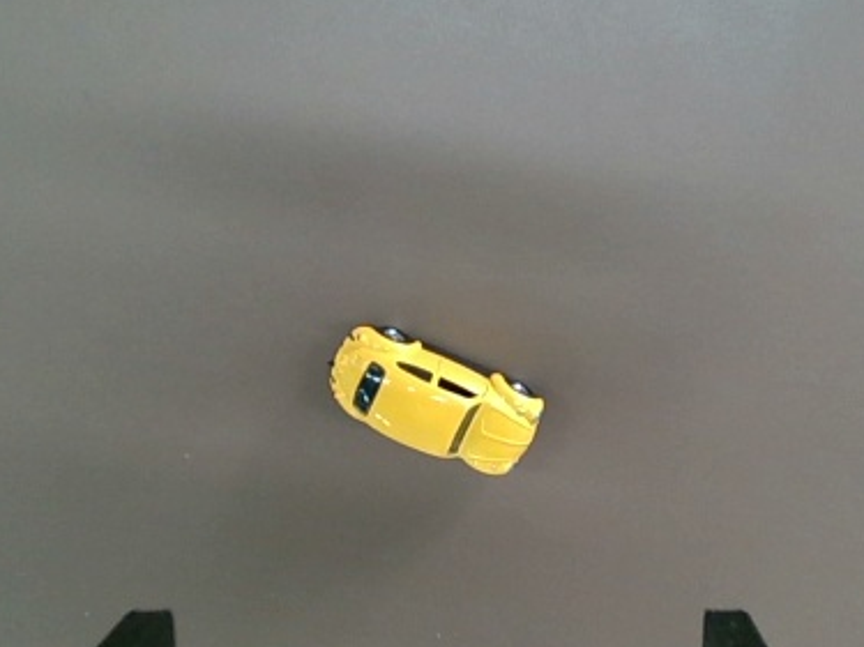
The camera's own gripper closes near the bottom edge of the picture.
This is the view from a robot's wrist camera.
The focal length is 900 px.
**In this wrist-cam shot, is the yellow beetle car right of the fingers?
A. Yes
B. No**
B. No

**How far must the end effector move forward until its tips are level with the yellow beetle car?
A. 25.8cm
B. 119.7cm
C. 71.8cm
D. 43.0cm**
A. 25.8cm

